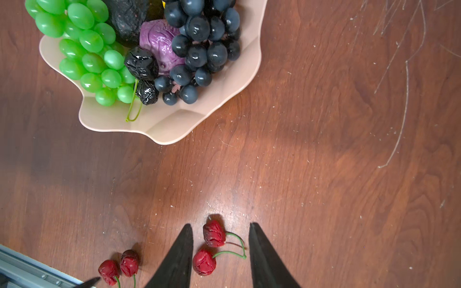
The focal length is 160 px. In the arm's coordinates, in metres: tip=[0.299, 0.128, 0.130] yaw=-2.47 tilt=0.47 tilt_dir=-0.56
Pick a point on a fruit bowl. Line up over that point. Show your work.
Fruit bowl: at (164, 122)
Where the gripper would land: (234, 178)
Gap right in the picture ~ -0.075 m
Gap up in the picture ~ 0.068 m
Picture right, in the arm's axes = (cos(yaw), sin(yaw)) = (cos(-2.47), sin(-2.47)) = (-0.783, -0.622)
Picture up, in the arm's axes = (-sin(yaw), cos(yaw)) = (0.622, -0.783)
Move = gap right * picture right + gap up * picture up = -0.075 * (-0.783, -0.622) + 0.068 * (0.622, -0.783) = (0.101, -0.007) m
Goal = tip + move = (0.299, 0.128) + (0.101, -0.007) = (0.400, 0.121) m
Length of the move = sqrt(0.101**2 + (-0.007)**2) = 0.101 m
Lined up before the move (within 0.02 m)? 0.101 >= 0.02, so no
